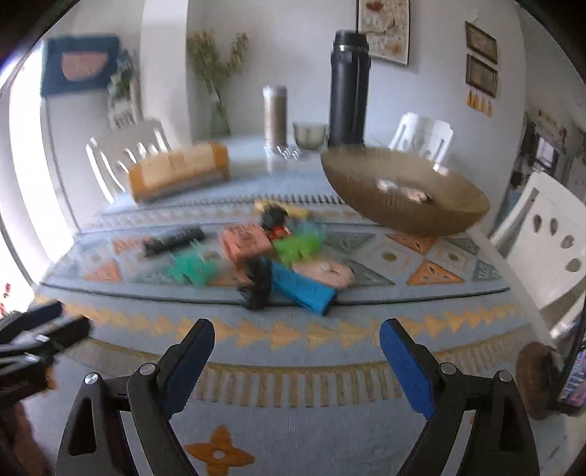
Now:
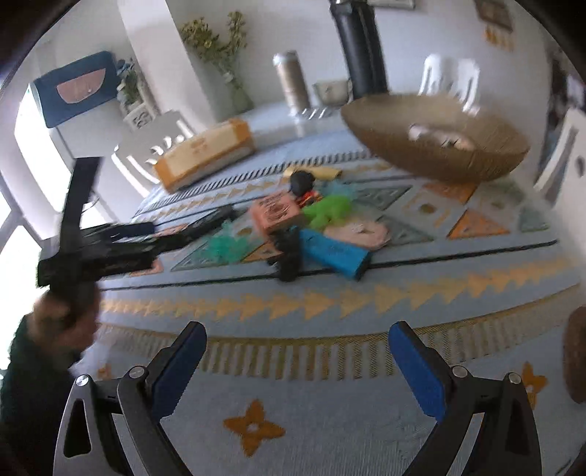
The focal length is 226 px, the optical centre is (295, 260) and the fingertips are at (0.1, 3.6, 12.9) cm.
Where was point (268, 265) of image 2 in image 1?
[235, 292]
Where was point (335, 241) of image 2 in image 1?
[303, 277]
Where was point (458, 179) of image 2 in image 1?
[419, 232]
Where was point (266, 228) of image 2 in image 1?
[235, 255]
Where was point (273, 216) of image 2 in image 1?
[243, 244]
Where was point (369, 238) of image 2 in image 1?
[335, 278]
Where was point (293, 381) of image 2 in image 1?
[261, 407]
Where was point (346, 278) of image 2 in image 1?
[312, 312]
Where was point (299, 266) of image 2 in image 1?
[266, 297]
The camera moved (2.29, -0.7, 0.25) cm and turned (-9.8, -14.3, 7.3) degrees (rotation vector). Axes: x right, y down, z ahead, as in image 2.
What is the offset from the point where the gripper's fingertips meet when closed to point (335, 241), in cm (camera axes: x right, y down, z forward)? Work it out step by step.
In image 1: (303, 277)
Lens distortion: small
With the camera's turn undone = (303, 277) rotated by (9.8, 14.3, -7.3) degrees = (361, 233)
Shift in x = 361 - 335 = 26 px
Pixels from centre = 361 - 295 = 66 px
Depth = (focal length * move right - pixels from centre * move ahead) / shift = (226 * 2.29 - 66 * 0.25) / 26 = (517.54 - 16.5) / 26 = 501.04 / 26 = 19.3 cm
Right of the camera = (x - centre x) * depth / focal length = (335 - 295) * 19.3 / 226 = 3.4 cm
Down from the camera = (y - centre y) * depth / focal length = (241 - 260) * 19.3 / 226 = -1.6 cm
From the fingertips = (right, down, depth) - fingertips = (3.4, -1.6, 19.3) - (0.1, 3.6, 12.9) = (3.3, -5.2, 6.4) cm
Between the fingers? no
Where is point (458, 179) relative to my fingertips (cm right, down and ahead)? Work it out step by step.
In image 1: (419, 232)
Lens distortion: too large to triangulate
Depth by eye: about 18.0 cm
Right of the camera: about 17.1 cm
Down from the camera: about -8.4 cm
From the fingertips = (right, down, depth) - fingertips = (17.1, -8.4, 18.0) - (0.1, 3.6, 12.9) = (17.0, -12.0, 5.1) cm
Between the fingers? no
